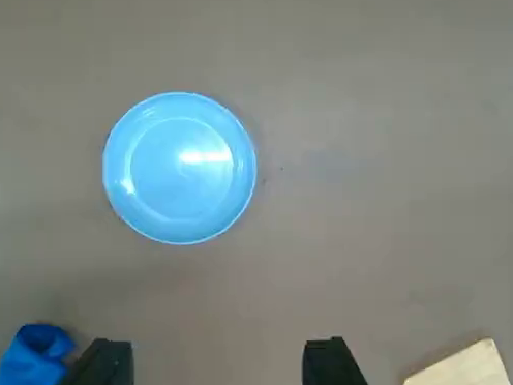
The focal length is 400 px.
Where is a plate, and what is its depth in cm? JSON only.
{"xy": [181, 168], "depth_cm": 53.9}
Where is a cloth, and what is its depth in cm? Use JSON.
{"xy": [24, 368], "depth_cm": 50.8}
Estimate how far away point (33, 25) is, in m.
0.503
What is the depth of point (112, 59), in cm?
51.9
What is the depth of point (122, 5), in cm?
51.2
